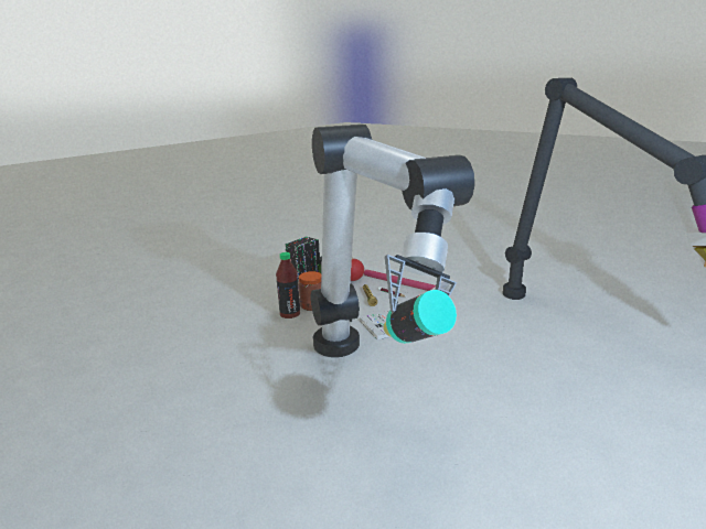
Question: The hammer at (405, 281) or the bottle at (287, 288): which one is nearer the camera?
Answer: The bottle

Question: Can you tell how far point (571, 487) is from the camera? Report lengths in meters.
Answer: 0.82 m

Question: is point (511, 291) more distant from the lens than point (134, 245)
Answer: No

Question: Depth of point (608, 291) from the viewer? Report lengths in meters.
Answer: 1.53 m

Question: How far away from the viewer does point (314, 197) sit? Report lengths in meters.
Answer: 2.85 m

